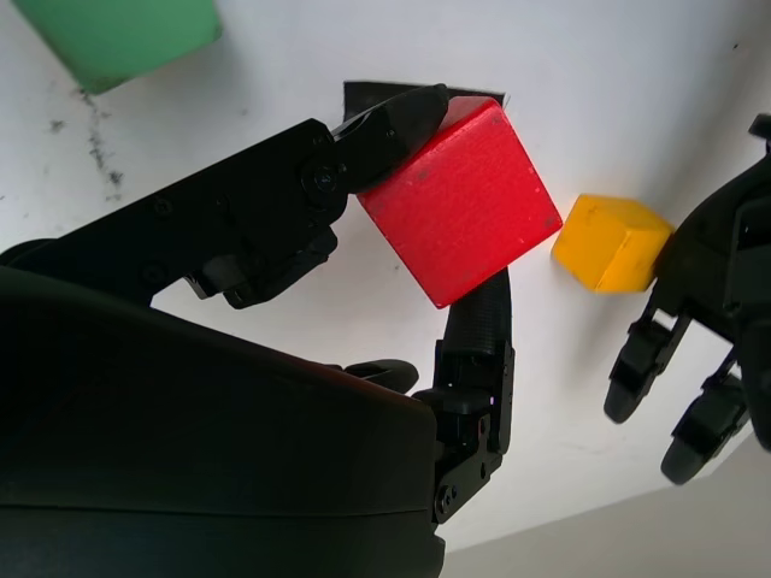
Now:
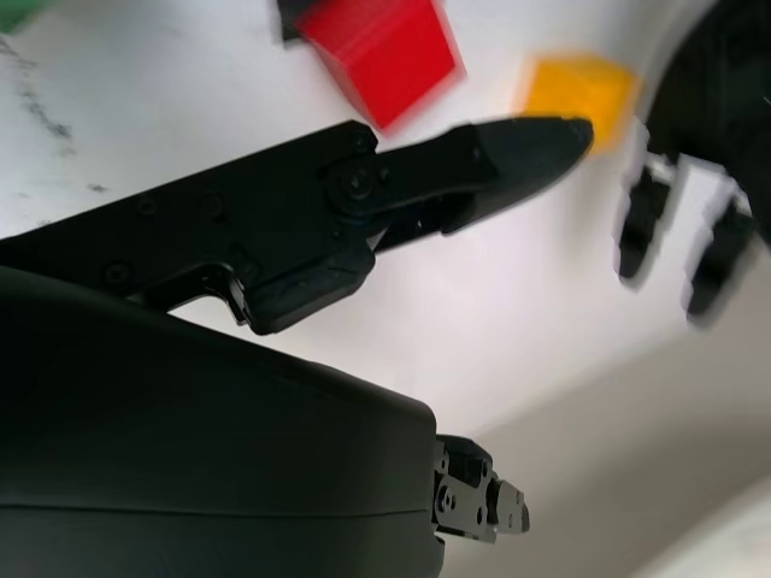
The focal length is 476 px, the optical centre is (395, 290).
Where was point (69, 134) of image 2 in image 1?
[118, 181]
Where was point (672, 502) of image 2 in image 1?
out of view
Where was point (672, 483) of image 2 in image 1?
out of view
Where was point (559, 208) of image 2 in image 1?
[567, 340]
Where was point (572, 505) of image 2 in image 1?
out of view
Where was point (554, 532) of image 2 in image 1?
out of view
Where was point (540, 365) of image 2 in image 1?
[519, 490]
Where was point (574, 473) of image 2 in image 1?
out of view
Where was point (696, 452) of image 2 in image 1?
out of view
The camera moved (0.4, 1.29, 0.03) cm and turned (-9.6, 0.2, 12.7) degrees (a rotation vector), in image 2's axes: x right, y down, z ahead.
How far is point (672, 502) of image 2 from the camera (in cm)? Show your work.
Match in image 1: out of view, so can't triangulate
Depth by eye: about 95.2 cm
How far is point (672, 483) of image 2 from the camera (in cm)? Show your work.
Match in image 1: out of view, so can't triangulate
Depth by eye: about 97.8 cm
